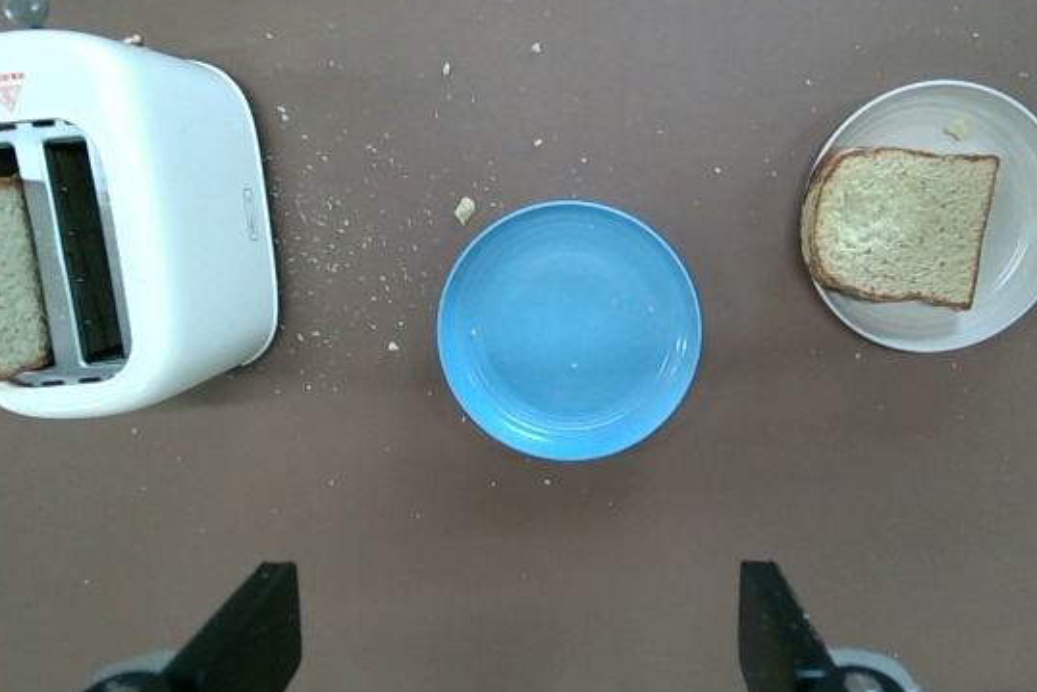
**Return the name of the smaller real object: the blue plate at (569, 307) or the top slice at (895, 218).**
top slice

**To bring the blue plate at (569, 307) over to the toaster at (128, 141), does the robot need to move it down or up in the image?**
up

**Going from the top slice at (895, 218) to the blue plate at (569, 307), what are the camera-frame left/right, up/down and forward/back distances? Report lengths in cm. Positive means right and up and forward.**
(-23.2, -6.4, 4.4)

